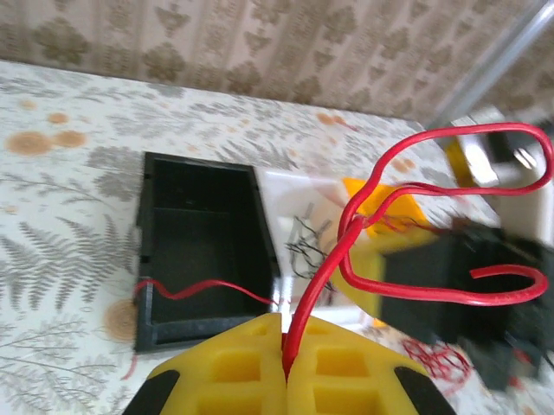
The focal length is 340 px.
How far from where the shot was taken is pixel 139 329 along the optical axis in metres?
0.258

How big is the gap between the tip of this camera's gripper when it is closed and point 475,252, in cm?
12.1

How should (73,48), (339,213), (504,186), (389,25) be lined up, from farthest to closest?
(389,25), (73,48), (339,213), (504,186)

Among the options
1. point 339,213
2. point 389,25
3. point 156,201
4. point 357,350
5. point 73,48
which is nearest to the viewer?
point 357,350

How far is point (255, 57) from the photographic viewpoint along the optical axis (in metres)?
0.594

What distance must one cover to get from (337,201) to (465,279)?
0.261 m

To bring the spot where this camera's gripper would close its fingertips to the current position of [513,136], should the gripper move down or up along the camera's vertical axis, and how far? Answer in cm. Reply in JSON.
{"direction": "up", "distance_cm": 6.8}

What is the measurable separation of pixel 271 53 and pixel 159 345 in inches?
20.16

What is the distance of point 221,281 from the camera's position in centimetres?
36.0

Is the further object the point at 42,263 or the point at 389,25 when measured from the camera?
the point at 389,25

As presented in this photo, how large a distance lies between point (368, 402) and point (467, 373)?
0.451 meters

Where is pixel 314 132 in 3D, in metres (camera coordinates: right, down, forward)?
(0.066, -0.143, 0.640)

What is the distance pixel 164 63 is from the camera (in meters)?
0.549

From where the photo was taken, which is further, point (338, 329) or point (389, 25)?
point (389, 25)

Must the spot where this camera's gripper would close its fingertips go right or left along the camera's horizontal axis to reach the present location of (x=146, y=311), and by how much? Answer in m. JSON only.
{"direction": "left", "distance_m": 0.104}

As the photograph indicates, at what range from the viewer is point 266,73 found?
2.055 feet

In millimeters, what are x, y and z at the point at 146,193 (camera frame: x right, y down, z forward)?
(-119, -13, 301)

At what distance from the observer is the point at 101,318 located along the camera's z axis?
0.295m

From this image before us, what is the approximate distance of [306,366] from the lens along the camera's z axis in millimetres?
65

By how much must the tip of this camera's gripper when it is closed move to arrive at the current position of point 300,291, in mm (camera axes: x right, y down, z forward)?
(22, 63, 300)

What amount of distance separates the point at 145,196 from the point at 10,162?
18.0 cm

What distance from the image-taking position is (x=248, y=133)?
21.80 inches

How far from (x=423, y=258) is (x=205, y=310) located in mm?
234

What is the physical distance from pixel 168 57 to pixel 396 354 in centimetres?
58.5

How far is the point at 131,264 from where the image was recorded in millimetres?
336

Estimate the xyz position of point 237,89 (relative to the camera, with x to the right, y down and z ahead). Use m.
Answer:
(-0.080, -0.223, 0.633)

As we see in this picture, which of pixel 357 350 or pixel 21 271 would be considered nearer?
pixel 357 350
